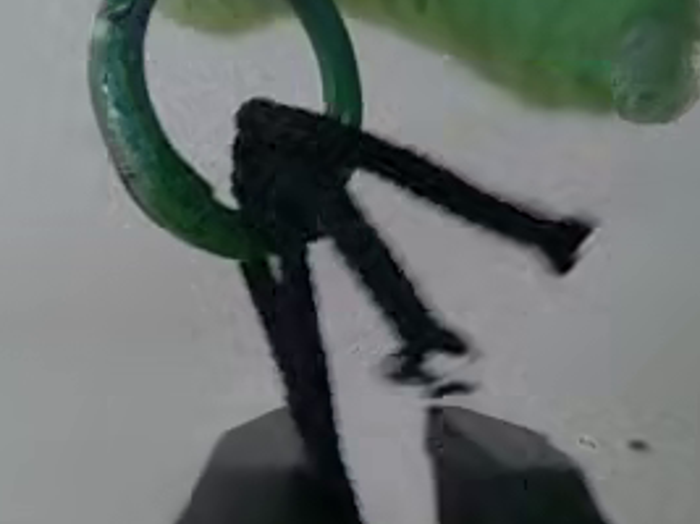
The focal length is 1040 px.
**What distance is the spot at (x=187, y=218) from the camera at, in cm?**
I'd estimate 9 centimetres.

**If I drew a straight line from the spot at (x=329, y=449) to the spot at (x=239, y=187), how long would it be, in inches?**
They're about 1 inch apart.

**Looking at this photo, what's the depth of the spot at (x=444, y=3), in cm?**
It's about 10 centimetres away.

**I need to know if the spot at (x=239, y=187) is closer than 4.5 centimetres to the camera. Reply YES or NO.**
NO.

